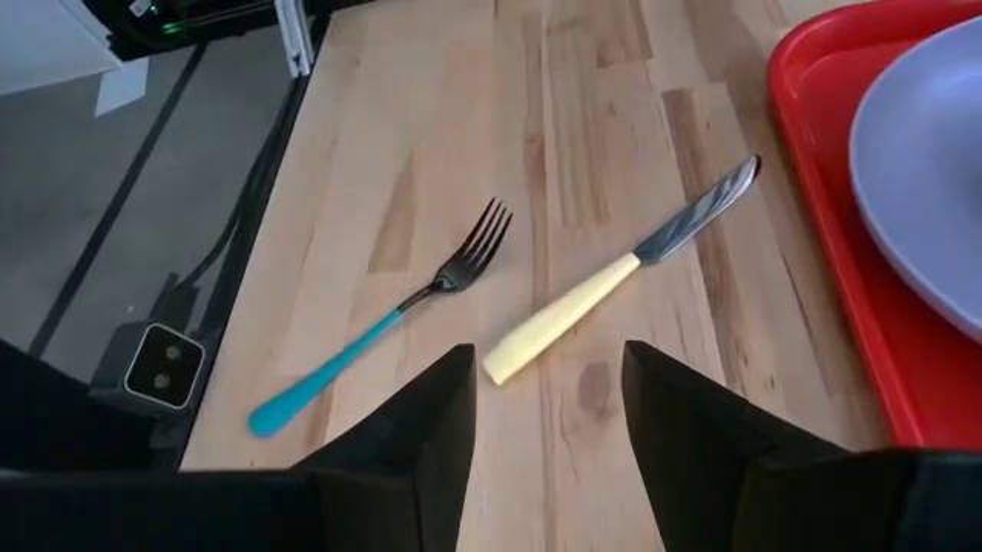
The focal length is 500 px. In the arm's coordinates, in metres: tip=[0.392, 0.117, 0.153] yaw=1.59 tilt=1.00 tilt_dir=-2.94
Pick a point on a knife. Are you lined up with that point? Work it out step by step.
Knife: pixel (571, 307)
Going straight down, the gripper lands at: (613, 503)
Offset right in the picture ≈ -0.009 m
Offset up in the picture ≈ 0.101 m
Picture right, in the arm's axes = (cos(yaw), sin(yaw)) = (cos(1.59), sin(1.59)) = (-0.019, 1.000)
Picture up, in the arm's axes = (-sin(yaw), cos(yaw)) = (-1.000, -0.019)
Move = offset right × picture right + offset up × picture up = -0.009 × (-0.019, 1.000) + 0.101 × (-1.000, -0.019) = (-0.101, -0.011) m
Goal = tip + move = (0.392, 0.117) + (-0.101, -0.011) = (0.291, 0.106) m
Length of the move = √((-0.101)² + (-0.011)²) = 0.102 m
Lined up (within 0.02 m)? 0.102 ≥ 0.02, so no
